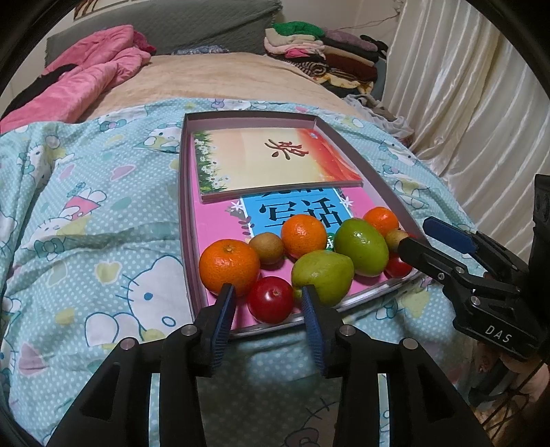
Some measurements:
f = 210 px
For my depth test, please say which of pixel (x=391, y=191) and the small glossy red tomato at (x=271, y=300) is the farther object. pixel (x=391, y=191)
